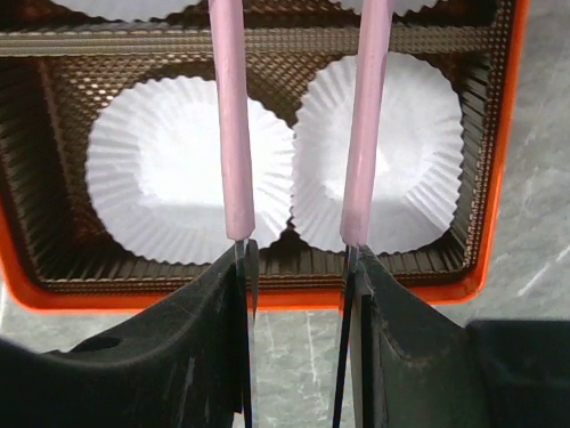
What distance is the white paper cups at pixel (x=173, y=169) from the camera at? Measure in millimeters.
242 mm
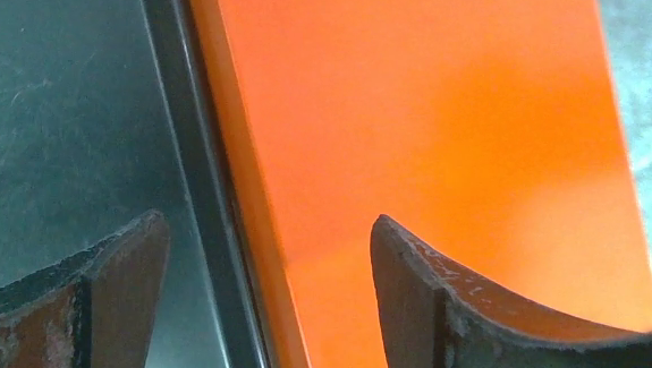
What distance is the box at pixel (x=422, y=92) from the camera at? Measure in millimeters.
215 mm
